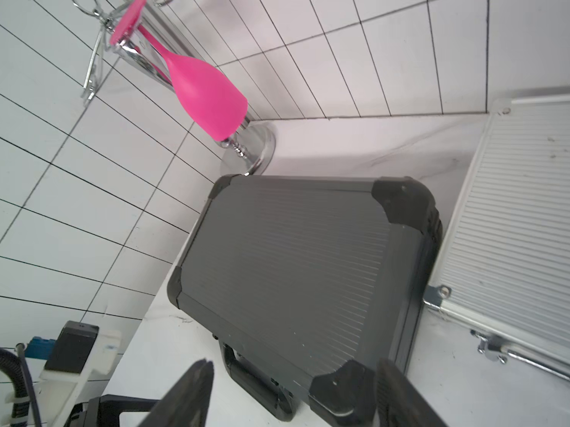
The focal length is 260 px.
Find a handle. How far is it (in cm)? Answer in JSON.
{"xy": [276, 401], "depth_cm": 30.1}
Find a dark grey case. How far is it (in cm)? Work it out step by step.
Position in the image: (301, 272)
Edge pixels: (265, 407), (326, 179)
Size in the image = √((326 - 265)² + (407 - 179)²) = 236 px
True size ≈ 26.4 cm
Distance = focal length × true size / size in the image = 260 × 26.4 / 236 = 29.1 cm
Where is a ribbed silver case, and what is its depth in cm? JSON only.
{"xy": [553, 261], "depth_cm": 18.7}
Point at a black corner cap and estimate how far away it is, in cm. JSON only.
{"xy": [342, 399], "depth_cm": 20.5}
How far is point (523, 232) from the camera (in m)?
0.20
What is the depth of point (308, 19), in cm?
35.2
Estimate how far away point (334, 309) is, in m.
0.23
